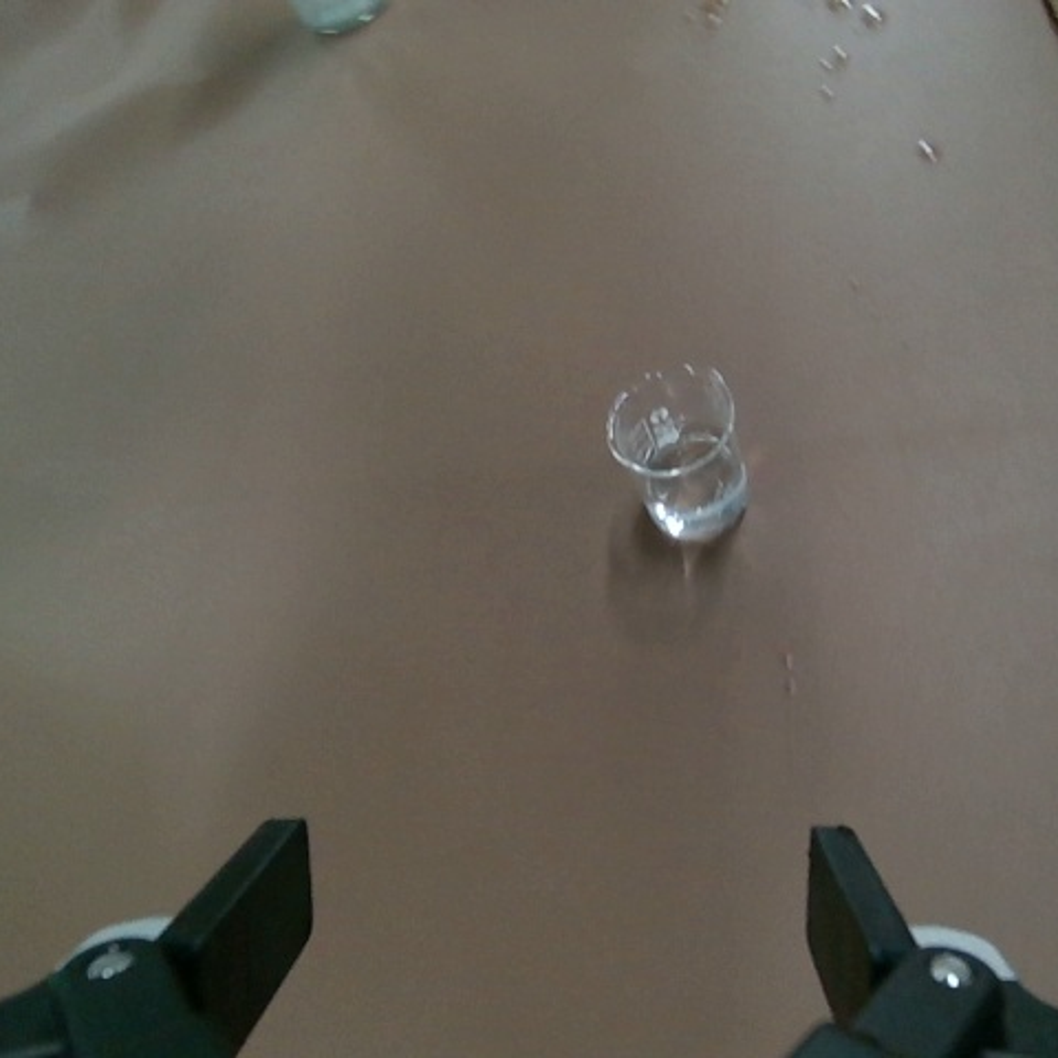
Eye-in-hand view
How much is the width of the cup located at (668,424)? Give it in centimeters. Reply in plain English.
Edge to edge, the cup located at (668,424) spans 4.9cm.

Range to the cup located at (668,424)? Give it in centimeters. Reply in plain English.
The z-distance from the camera to the cup located at (668,424) is 38.8cm.

